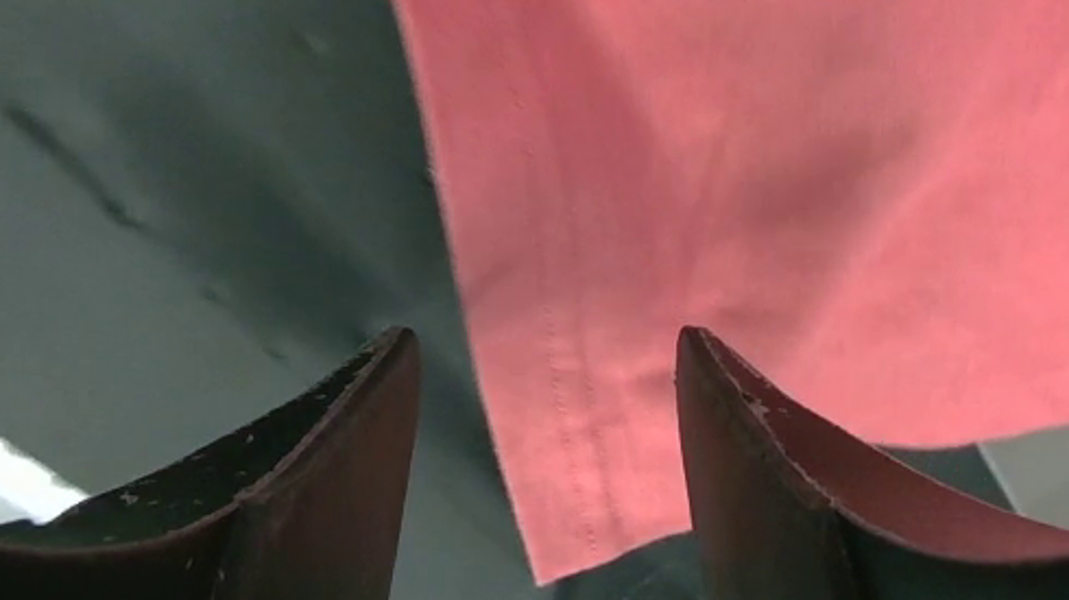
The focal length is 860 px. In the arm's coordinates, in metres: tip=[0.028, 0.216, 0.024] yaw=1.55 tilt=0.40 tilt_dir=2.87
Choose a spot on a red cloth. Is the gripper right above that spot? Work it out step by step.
Red cloth: pixel (832, 14)
Where the gripper would land: (539, 297)
Error right in the picture ≈ 0.049 m
Error up in the picture ≈ 0.053 m
Picture right, in the arm's axes = (cos(yaw), sin(yaw)) = (cos(1.55), sin(1.55)) = (0.021, 1.000)
Picture up, in the arm's axes = (-sin(yaw), cos(yaw)) = (-1.000, 0.021)
Move = error right * picture right + error up * picture up = 0.049 * (0.021, 1.000) + 0.053 * (-1.000, 0.021) = (-0.052, 0.050) m
Target = tip + move = (0.028, 0.216) + (-0.052, 0.050) = (-0.024, 0.266) m
Length of the move = sqrt((-0.052)^2 + 0.050^2) = 0.072 m
Lined up (within 0.02 m)? 0.072 >= 0.02, so no
